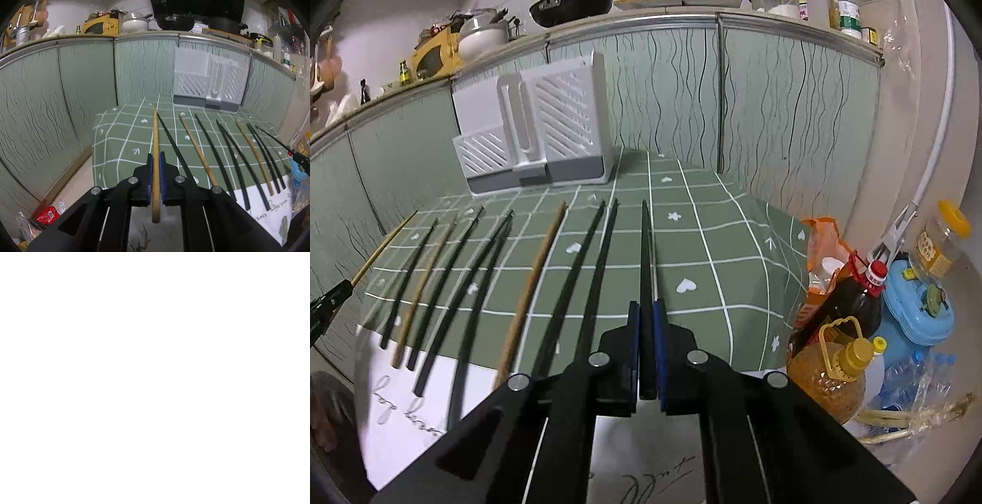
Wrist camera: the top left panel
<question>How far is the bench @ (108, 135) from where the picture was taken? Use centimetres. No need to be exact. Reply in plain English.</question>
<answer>The distance from the camera to the bench @ (108, 135) is 24 cm.</answer>
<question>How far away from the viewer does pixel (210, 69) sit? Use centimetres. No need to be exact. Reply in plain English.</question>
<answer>The z-distance from the camera to pixel (210, 69) is 29 cm.</answer>
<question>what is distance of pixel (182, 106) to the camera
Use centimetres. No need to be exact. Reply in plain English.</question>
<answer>From the viewpoint of this photo, pixel (182, 106) is 36 cm away.</answer>
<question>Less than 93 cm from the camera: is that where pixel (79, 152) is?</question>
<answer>yep</answer>
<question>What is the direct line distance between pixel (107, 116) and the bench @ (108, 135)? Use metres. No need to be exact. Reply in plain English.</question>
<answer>The distance separating pixel (107, 116) and the bench @ (108, 135) is roughly 0.09 m.</answer>
